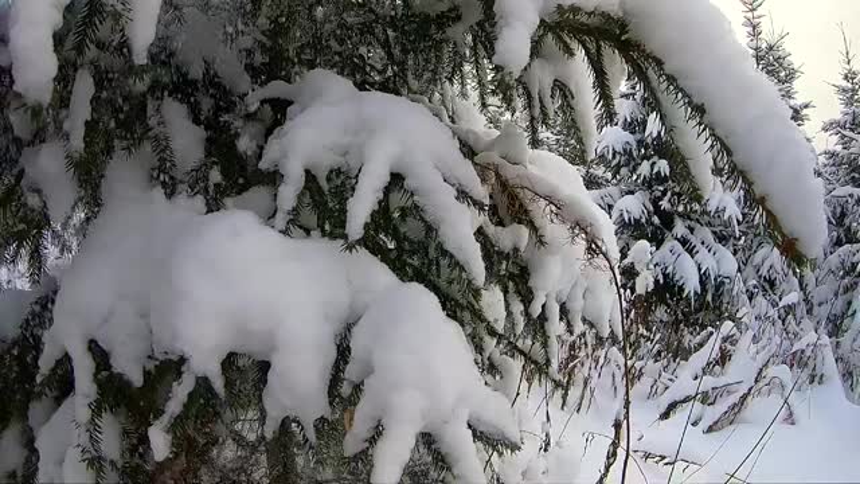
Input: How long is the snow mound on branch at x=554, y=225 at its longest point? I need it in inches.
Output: Best guess, 18.1 inches.
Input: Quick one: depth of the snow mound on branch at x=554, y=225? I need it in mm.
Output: Approximately 2023 millimeters.
